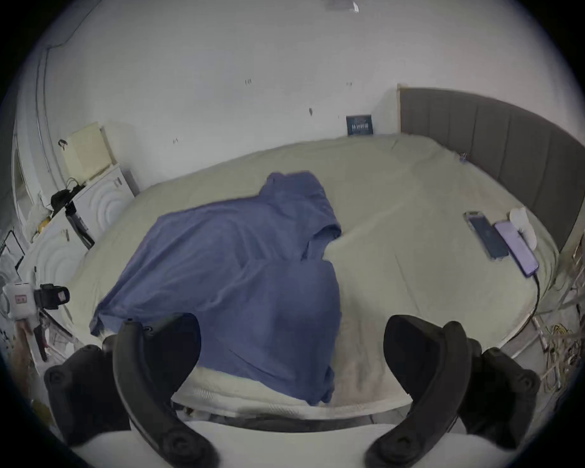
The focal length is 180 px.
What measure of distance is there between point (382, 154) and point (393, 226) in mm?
430

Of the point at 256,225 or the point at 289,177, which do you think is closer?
the point at 256,225

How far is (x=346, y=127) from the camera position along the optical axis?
993 millimetres

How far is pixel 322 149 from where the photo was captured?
2.549 feet

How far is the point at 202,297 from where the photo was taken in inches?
11.17

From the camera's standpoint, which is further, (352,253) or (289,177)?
(289,177)

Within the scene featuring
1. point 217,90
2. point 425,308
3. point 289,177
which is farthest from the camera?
point 217,90

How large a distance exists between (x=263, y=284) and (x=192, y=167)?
125.5 cm

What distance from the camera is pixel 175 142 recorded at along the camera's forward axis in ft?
3.336

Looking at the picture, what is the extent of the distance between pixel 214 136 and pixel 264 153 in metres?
0.416

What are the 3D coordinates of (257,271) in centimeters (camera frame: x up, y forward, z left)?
(-6.5, 30.4, 6.0)

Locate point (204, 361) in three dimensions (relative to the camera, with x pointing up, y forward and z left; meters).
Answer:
(-0.187, 0.199, 0.129)

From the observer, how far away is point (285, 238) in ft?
1.188

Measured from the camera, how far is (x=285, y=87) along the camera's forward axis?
834 millimetres

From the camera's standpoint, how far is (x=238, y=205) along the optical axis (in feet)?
1.575

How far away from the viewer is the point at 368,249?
0.303 meters

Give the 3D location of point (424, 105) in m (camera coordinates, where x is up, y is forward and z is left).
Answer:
(0.635, 0.569, -0.652)

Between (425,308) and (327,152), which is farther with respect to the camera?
(327,152)

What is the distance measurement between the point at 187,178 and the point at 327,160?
0.840 m

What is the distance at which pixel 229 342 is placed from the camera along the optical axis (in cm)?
21.4

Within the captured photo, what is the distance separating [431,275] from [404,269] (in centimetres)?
4.9

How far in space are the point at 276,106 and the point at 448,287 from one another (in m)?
1.168

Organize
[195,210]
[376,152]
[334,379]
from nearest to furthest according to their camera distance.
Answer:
[334,379], [195,210], [376,152]
